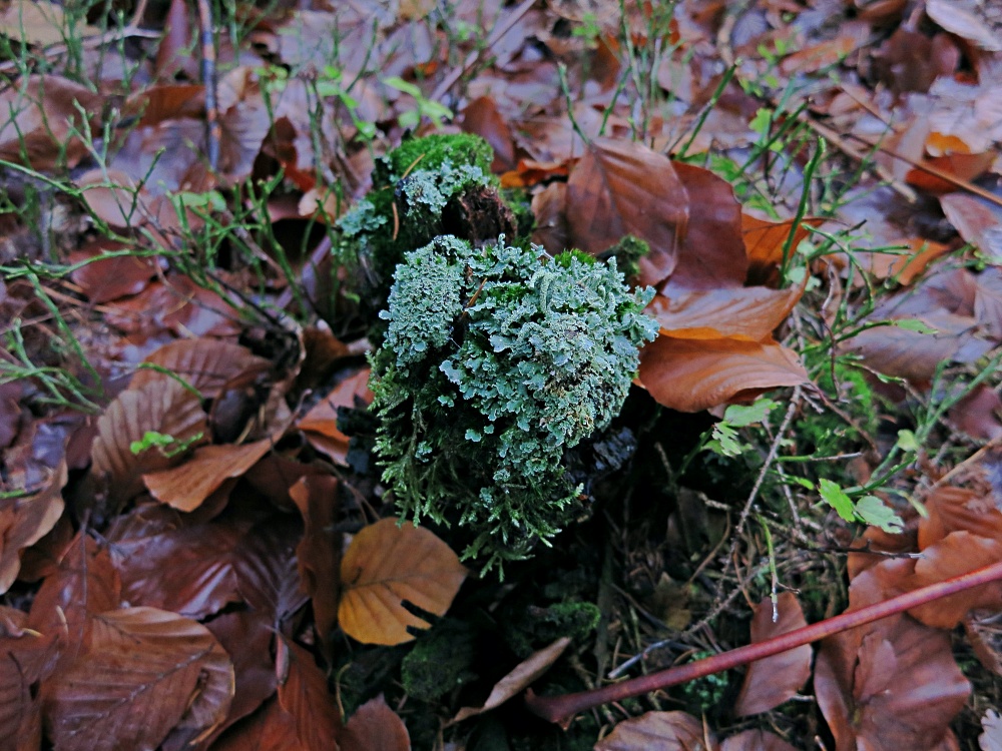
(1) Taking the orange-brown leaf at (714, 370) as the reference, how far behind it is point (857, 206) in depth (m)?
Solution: 0.180 m.
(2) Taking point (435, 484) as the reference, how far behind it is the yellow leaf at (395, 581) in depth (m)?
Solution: 0.049 m.
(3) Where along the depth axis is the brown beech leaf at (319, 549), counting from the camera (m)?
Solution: 0.330 m.
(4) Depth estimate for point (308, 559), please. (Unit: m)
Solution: 0.320 m.
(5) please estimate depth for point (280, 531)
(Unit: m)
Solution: 0.360 m.
